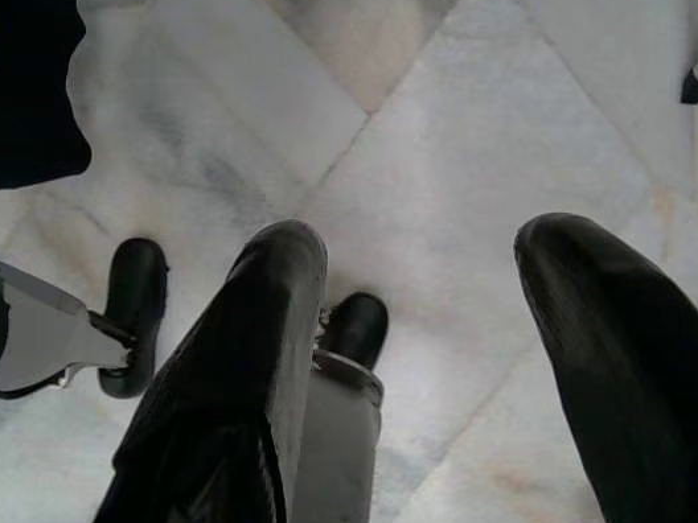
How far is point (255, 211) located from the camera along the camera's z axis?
0.636m

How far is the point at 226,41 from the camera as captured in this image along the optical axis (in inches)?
24.05

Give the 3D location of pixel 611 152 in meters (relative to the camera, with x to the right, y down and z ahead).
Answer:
(0.306, -0.127, 0.608)

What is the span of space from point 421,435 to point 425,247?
232 millimetres

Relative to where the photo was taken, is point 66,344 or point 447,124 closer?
point 66,344

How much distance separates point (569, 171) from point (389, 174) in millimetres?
210

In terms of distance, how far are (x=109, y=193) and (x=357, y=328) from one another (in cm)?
34.3

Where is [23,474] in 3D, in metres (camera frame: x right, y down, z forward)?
(-0.418, 0.273, 0.687)

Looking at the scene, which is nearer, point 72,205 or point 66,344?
point 66,344

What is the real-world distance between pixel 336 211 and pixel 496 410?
1.013 ft

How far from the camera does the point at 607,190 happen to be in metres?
0.614

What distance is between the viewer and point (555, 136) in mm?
609

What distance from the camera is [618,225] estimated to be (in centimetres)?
61.8

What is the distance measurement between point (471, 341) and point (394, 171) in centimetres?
22.4

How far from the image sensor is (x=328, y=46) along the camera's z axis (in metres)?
0.609

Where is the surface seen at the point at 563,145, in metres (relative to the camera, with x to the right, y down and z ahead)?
(0.250, -0.135, 0.610)

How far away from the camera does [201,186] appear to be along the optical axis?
0.635 meters

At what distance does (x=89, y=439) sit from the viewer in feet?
2.220

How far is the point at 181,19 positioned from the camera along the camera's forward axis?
608mm

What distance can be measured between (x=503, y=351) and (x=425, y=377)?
0.098 meters
